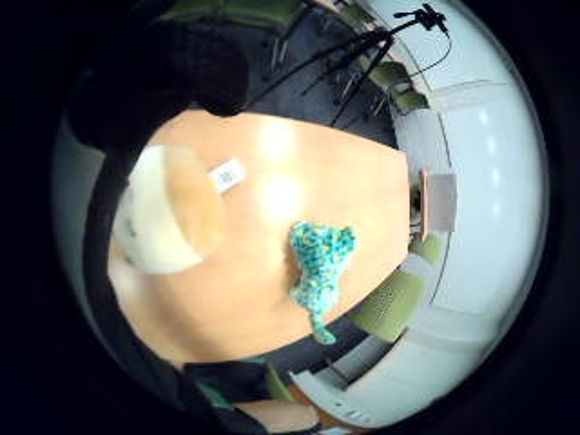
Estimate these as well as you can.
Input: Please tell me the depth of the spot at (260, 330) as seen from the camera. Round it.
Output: 0.18 m
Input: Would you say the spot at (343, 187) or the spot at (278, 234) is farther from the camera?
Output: the spot at (343, 187)
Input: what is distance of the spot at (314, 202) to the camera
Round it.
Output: 0.22 m
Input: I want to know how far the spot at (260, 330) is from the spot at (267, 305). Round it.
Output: 0.06 m
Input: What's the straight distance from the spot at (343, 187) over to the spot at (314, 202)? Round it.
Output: 0.07 m
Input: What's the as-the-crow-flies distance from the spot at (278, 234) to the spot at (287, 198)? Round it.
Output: 0.05 m
